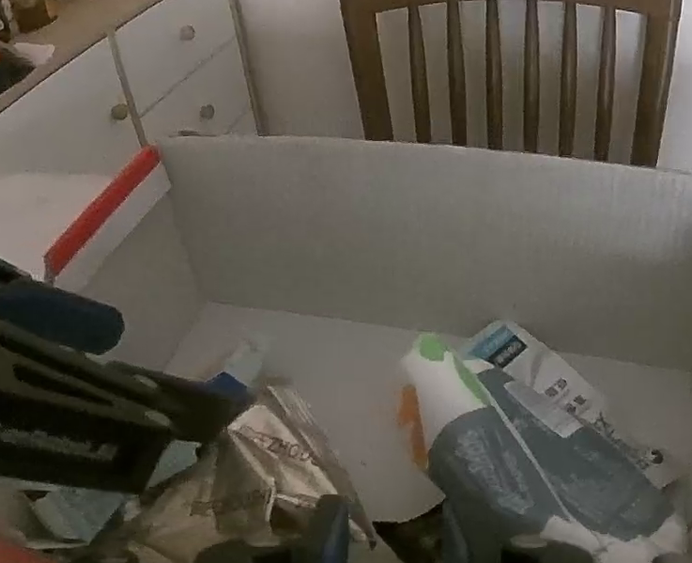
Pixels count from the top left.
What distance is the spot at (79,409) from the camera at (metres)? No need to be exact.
0.13

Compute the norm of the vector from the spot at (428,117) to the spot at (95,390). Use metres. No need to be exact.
0.93

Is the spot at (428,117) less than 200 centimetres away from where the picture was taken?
yes

